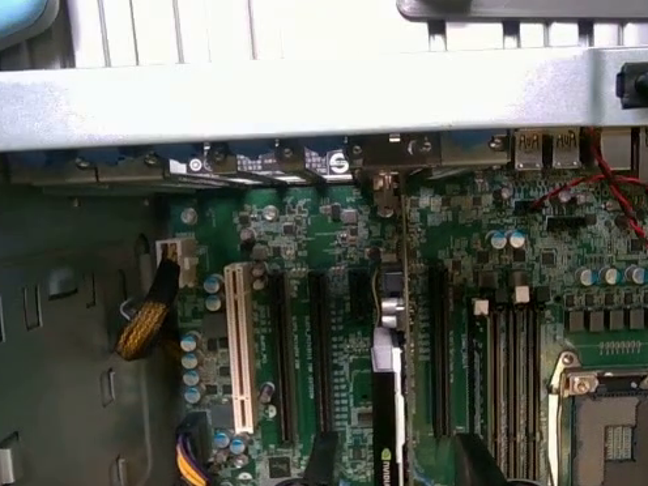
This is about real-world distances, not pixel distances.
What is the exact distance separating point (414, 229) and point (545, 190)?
0.228 feet

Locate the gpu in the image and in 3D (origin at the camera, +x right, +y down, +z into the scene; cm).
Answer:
[387,457], at (2.5, 8.4, 19.7)

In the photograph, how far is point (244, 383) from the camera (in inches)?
10.22

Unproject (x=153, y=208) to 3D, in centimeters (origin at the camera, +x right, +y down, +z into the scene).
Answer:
(-8.6, -1.7, 26.6)

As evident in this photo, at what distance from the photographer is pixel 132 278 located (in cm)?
24.5

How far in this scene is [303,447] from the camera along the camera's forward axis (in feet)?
0.900

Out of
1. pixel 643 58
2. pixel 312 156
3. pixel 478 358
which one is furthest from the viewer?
pixel 478 358

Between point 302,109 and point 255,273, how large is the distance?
16.0cm

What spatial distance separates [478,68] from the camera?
108 mm

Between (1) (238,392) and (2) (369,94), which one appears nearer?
(2) (369,94)

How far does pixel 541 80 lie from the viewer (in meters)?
0.107

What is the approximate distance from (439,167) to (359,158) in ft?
0.085

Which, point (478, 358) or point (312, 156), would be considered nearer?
point (312, 156)

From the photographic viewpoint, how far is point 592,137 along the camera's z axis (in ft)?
0.758

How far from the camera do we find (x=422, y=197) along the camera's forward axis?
0.856 ft

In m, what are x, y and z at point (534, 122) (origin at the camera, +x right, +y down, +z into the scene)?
(0.045, -0.026, 0.108)

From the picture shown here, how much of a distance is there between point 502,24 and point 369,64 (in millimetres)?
196

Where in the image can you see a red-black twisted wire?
(646, 217)

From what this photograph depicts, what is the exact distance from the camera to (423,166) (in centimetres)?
15.8
